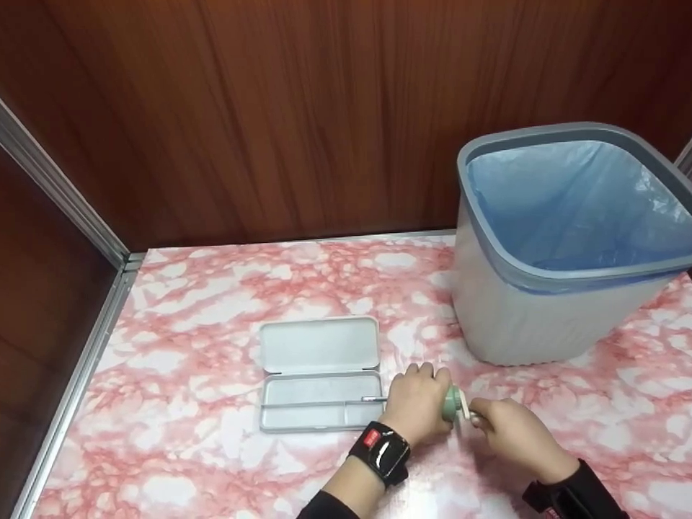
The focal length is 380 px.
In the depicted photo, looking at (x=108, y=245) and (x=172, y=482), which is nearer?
(x=172, y=482)

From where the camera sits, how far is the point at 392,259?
0.796 m

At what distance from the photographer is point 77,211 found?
2.505 feet

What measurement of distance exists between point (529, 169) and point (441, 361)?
0.333 metres

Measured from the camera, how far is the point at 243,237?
87.8 centimetres

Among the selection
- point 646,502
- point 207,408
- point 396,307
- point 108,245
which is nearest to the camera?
point 646,502

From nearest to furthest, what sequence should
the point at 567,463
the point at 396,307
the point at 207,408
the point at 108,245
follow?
1. the point at 567,463
2. the point at 207,408
3. the point at 396,307
4. the point at 108,245

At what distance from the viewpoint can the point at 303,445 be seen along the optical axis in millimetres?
583

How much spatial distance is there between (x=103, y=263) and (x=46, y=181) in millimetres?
235

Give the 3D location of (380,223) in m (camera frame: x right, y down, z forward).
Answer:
(0.078, -0.081, 0.855)

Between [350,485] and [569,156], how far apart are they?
1.706ft

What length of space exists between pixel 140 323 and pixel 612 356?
33.90 inches

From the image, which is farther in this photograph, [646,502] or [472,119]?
[472,119]

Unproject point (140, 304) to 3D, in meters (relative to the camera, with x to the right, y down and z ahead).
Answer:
(-0.429, 0.095, 0.781)

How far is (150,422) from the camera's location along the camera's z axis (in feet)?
2.058

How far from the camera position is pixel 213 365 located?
0.682m

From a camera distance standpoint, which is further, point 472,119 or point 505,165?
point 472,119

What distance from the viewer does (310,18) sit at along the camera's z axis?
534 mm

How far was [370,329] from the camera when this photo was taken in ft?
2.098

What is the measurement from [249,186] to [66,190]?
1.164 feet

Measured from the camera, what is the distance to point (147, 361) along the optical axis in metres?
0.698

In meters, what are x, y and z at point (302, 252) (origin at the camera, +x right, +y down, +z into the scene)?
(-0.096, -0.015, 0.826)

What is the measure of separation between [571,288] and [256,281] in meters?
0.574
